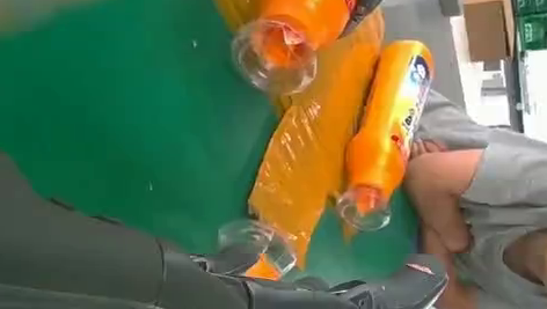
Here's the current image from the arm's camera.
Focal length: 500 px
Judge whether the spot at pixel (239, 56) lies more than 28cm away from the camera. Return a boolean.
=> true
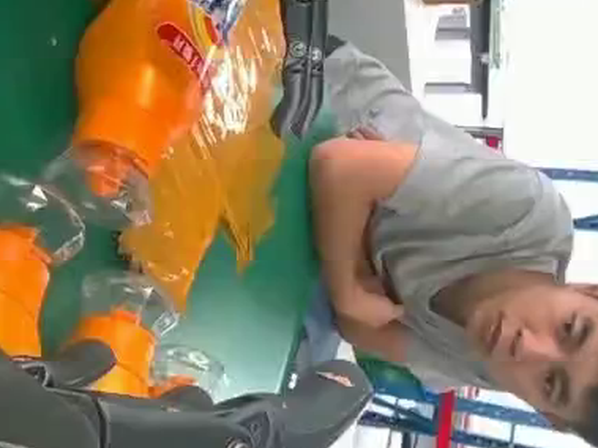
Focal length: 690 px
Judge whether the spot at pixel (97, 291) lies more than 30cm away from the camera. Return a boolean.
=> true
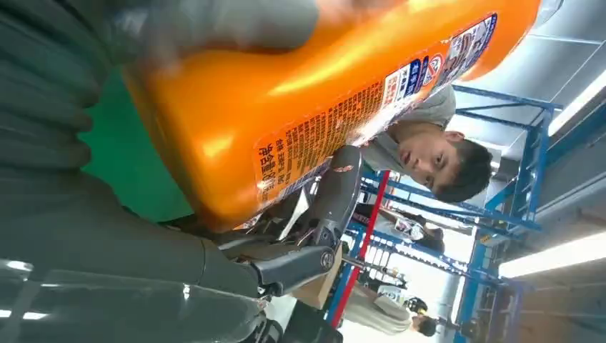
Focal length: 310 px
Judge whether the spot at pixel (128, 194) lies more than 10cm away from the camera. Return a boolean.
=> true
